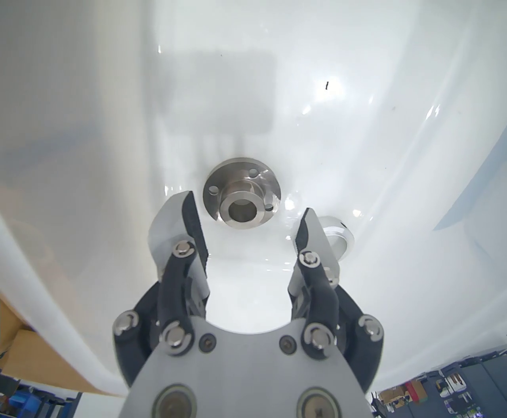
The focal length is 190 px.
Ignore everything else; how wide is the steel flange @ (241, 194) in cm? 5.2
